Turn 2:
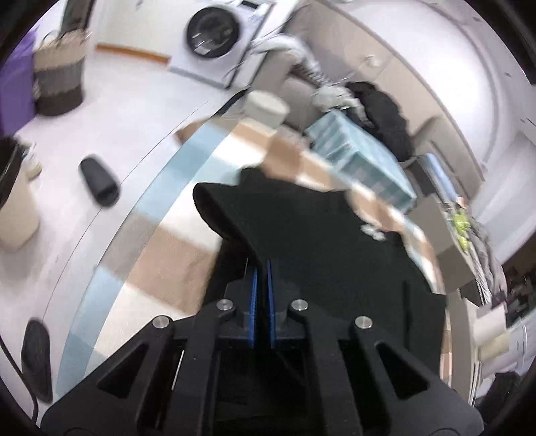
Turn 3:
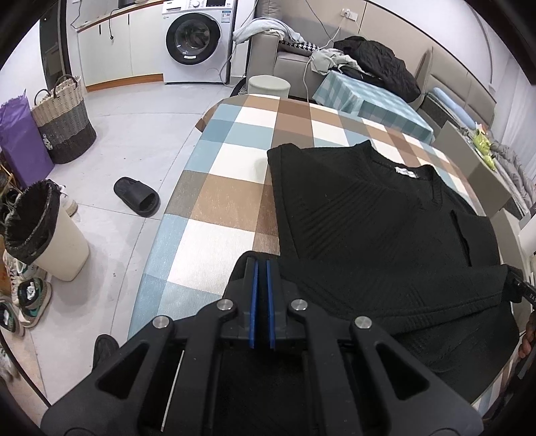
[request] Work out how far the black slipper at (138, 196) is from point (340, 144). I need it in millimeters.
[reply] 803 mm.
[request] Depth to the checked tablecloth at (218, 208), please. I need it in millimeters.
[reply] 228 mm.
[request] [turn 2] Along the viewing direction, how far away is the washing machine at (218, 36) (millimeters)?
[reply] 1306 mm.
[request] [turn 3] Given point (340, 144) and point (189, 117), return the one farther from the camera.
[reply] Point (189, 117).
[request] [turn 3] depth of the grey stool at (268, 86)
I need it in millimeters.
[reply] 1300 mm.
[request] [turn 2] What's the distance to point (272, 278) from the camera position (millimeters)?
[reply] 105 mm.
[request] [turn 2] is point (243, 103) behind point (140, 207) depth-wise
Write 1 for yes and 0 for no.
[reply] 1
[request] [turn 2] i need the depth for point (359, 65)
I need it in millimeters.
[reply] 1725 mm.
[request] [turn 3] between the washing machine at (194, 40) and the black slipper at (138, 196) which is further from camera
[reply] The washing machine.
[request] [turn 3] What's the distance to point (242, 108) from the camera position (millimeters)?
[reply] 384 mm.
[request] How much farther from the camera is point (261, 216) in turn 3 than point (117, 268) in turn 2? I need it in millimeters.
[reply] 80 mm.
